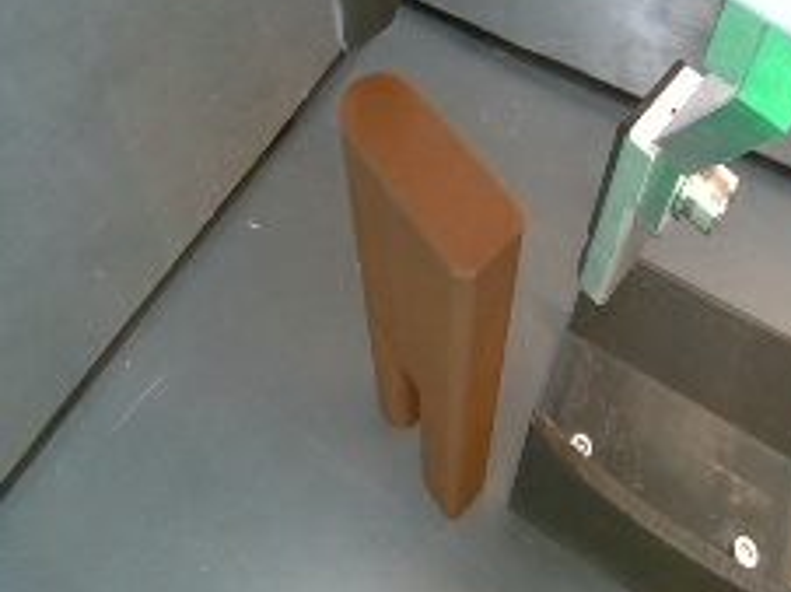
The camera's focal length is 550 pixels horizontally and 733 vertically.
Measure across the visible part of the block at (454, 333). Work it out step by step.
Actual size ~ 14.6 cm
Edges: (421, 100), (477, 491)
Apparent size = sqrt((477 - 421)**2 + (491 - 100)**2) = 395 px
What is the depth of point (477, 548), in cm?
24.7
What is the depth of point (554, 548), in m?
0.25
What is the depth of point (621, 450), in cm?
26.0
